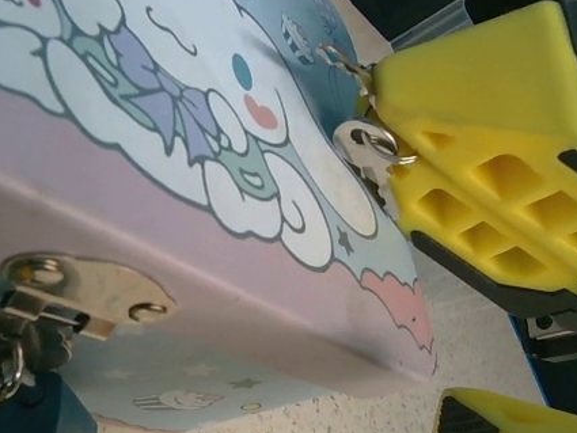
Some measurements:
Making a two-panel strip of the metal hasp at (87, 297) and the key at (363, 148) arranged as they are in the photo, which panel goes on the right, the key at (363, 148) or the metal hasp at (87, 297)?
the key

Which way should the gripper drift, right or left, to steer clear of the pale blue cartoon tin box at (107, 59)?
right

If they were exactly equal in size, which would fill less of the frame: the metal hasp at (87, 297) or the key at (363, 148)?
the key

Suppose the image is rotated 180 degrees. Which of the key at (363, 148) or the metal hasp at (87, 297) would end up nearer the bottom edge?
the key

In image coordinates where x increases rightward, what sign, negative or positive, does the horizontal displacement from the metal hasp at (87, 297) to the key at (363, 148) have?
positive

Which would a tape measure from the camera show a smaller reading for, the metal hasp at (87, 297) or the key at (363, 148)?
the metal hasp

